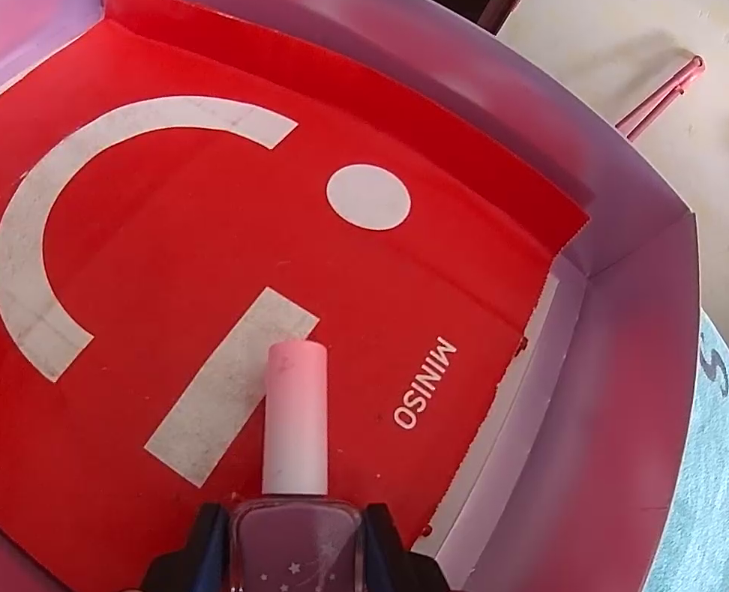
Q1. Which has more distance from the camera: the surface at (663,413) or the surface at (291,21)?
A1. surface at (291,21)

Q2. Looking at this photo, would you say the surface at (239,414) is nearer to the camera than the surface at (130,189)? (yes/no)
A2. yes

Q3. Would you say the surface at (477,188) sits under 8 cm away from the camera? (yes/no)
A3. no

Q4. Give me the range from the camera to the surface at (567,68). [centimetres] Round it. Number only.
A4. 93

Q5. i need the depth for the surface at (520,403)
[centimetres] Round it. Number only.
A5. 16

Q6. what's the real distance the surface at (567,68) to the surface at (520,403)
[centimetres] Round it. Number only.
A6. 107

